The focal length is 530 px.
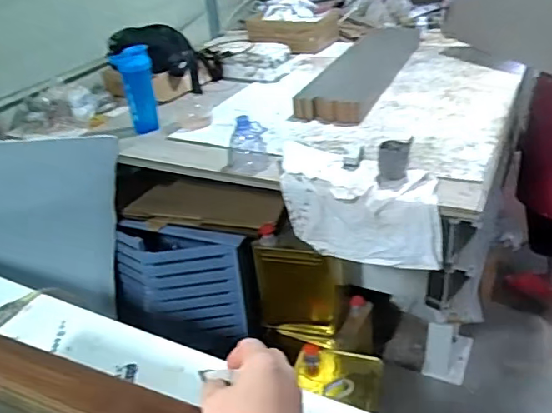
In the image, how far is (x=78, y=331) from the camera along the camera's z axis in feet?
2.792

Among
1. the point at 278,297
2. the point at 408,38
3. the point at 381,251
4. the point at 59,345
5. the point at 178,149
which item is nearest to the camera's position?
the point at 59,345

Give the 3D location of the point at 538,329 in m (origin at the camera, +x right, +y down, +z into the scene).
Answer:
(0.993, 0.466, 2.013)

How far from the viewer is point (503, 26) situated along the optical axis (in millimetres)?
1733

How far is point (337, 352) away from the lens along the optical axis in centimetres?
149.8

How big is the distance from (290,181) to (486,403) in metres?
1.002

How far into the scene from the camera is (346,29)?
2273 millimetres

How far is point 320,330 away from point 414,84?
31.36 inches

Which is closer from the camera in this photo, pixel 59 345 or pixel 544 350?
pixel 59 345

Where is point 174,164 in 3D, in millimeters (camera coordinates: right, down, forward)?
(-262, -109, 1376)

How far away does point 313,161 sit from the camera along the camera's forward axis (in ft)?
4.013

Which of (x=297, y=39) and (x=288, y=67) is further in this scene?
(x=297, y=39)

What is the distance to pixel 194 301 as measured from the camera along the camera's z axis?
1.584 m

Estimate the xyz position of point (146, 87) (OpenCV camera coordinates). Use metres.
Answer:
(-0.355, -0.328, 1.456)

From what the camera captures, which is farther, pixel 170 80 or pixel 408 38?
pixel 408 38

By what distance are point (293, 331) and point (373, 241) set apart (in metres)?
0.567

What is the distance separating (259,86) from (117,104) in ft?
1.517

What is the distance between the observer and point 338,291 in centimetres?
155.9

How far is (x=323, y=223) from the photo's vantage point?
117.6 cm

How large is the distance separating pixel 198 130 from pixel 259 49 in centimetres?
49.6

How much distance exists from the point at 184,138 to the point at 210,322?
0.561 meters

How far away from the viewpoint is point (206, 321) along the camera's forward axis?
160.0 centimetres

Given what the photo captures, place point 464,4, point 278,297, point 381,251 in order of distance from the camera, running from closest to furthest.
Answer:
point 381,251 < point 278,297 < point 464,4
